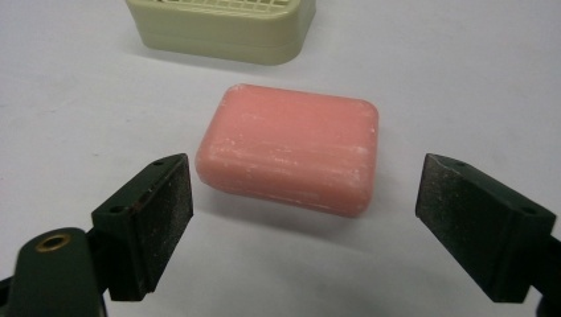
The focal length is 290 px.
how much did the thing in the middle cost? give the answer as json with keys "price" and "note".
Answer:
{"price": null, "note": "can't tell the price from a photo"}
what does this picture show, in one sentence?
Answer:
it shows a pink, soap-like bar on a whitish surface between two dark gripper jaws, with part of a pale green container behind it.
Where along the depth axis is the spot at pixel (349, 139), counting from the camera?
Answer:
4.7in
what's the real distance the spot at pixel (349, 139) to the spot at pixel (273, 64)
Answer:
3.8in
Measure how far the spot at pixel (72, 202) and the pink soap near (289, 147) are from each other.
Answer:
4.5in
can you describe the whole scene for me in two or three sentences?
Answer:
a pink block that looks like a bar of soap sits on a plain whitish surface, with a dark gripper jaw on either side of it. behind it, part of a pale green plastic container with a grid-like inside is cut off by the top of the photo.
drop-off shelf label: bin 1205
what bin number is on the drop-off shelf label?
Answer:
the label says bin 1205.
